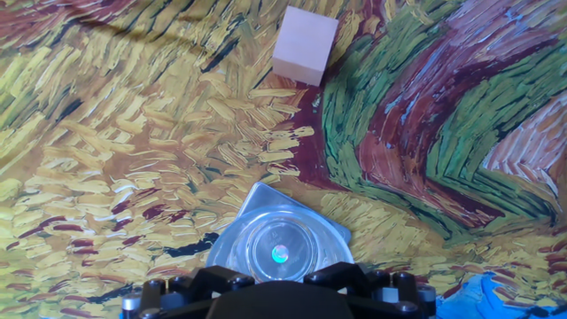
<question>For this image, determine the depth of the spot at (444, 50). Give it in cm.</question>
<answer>49.0 centimeters</answer>
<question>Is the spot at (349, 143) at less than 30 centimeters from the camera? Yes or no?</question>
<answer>no</answer>
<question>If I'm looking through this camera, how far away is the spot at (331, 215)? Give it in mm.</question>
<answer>472 millimeters</answer>
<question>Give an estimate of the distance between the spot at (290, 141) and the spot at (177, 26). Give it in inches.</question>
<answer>7.9 inches</answer>
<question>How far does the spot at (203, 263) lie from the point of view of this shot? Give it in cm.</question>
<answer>47.0 centimeters</answer>
